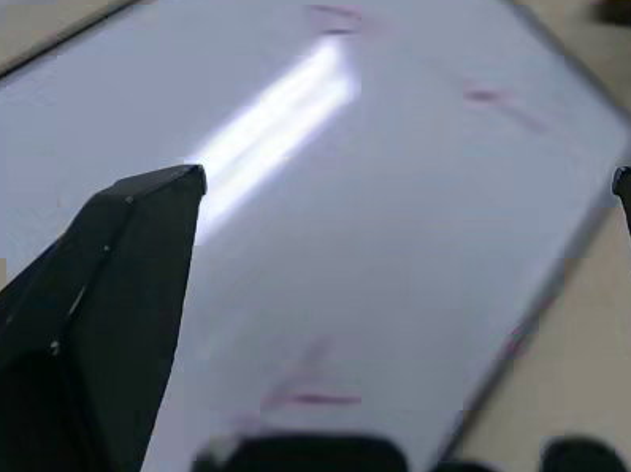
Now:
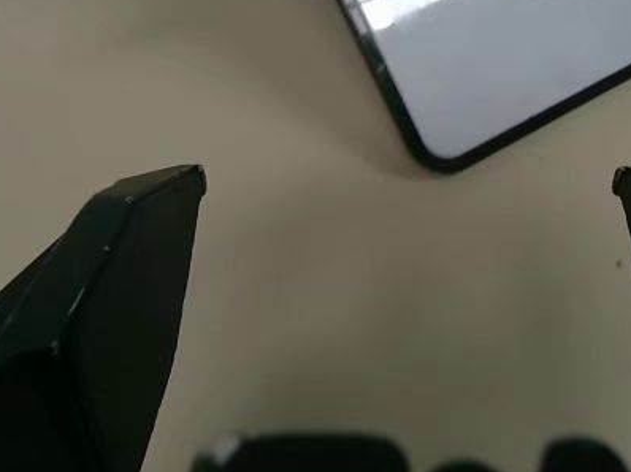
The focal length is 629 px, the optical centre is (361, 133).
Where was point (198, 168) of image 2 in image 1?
on the gripper
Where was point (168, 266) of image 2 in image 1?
on the gripper
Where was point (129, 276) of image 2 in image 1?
on the gripper
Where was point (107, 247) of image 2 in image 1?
on the gripper
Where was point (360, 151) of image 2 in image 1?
out of view
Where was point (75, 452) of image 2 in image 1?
on the gripper
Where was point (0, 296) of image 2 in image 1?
on the gripper
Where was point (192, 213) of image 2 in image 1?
on the gripper
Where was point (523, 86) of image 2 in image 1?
out of view
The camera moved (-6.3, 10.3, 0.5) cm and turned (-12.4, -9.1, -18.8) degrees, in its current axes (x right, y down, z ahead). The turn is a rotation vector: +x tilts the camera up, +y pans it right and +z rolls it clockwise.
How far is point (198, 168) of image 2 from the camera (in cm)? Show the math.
Match in image 1: it moves with the camera, so can't triangulate
Estimated depth ≈ 10.3 cm
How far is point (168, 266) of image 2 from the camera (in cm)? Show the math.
Match in image 1: it moves with the camera, so can't triangulate
Estimated depth ≈ 8.6 cm
